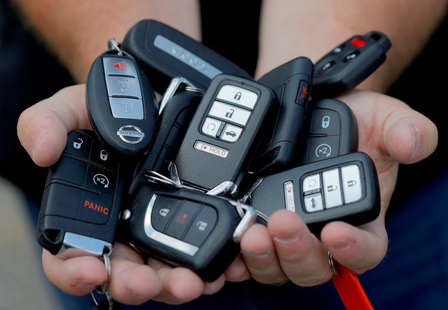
The width across the key fob with three buttons at pixel (x=185, y=228) works out to 4.6 centimeters.
The longest measurement of the key fob with three buttons at pixel (x=185, y=228) is around 6.7 centimeters.
Measured along its longest side, the plastic key fob housing at pixel (x=174, y=56) is about 10.1 centimeters.
The distance from the plastic key fob housing at pixel (x=174, y=56) to the key fob with three buttons at pixel (x=185, y=228) is 17.6 centimeters.
